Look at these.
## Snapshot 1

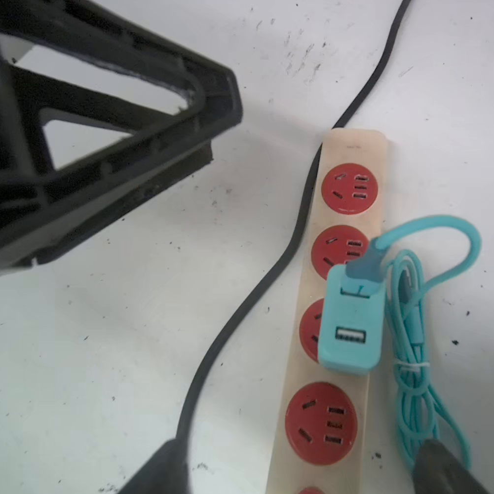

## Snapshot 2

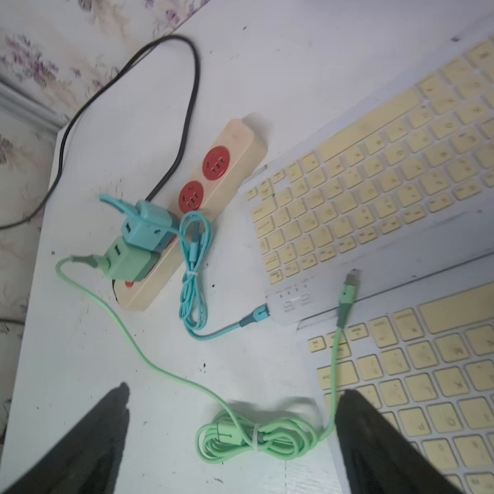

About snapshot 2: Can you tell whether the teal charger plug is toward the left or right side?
left
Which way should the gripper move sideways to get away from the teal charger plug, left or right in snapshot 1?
left
